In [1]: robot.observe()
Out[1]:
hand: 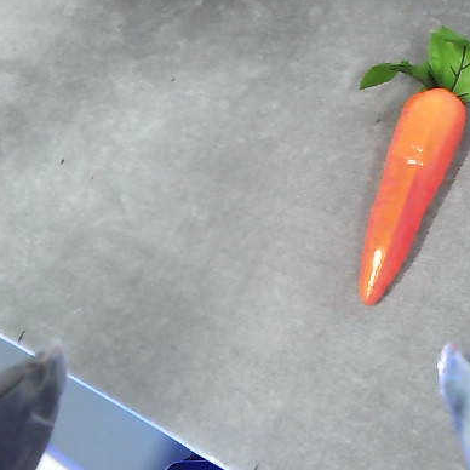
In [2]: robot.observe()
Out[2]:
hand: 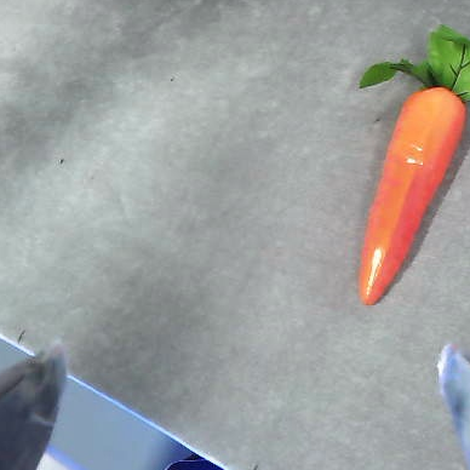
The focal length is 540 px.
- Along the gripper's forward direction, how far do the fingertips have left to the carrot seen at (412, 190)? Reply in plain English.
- Ignoring sideways offset, the carrot seen at (412, 190) is ahead of the fingertips along the gripper's axis by 204 mm.
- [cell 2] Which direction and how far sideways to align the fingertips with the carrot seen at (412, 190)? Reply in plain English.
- The left/right displacement of the carrot seen at (412, 190) relative to the tool tip is 93 mm to the right.
